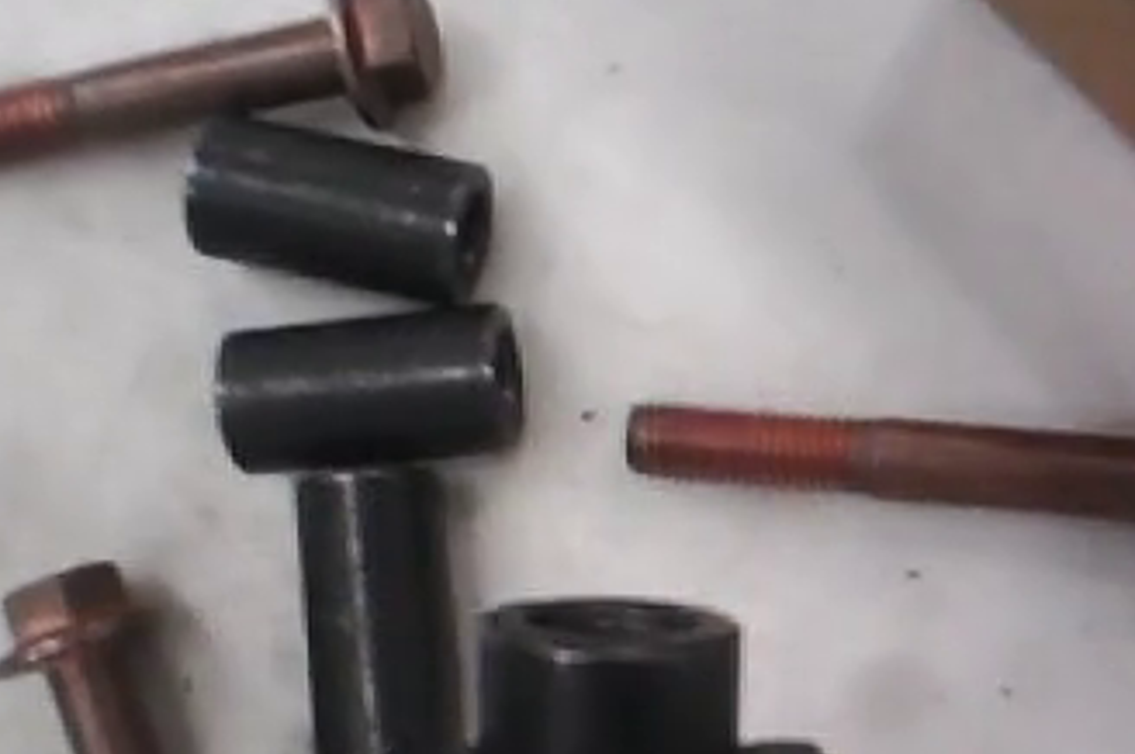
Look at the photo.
The actual length of the black metal sleeve at column 306, row 202 is close to 3.7 centimeters.
The black metal sleeve at column 306, row 202 measures 1.7 centimeters across.
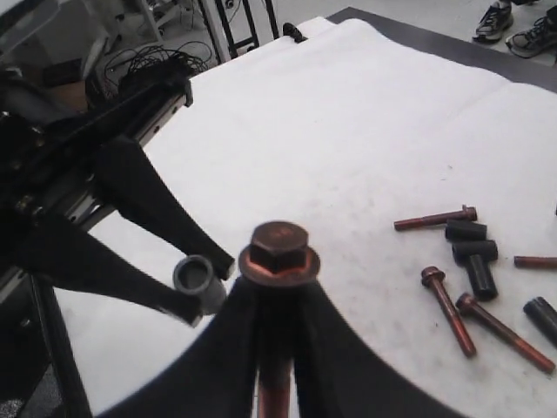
The rusty hex-head bolt at column 277, row 259 measures 1.9 centimeters across.
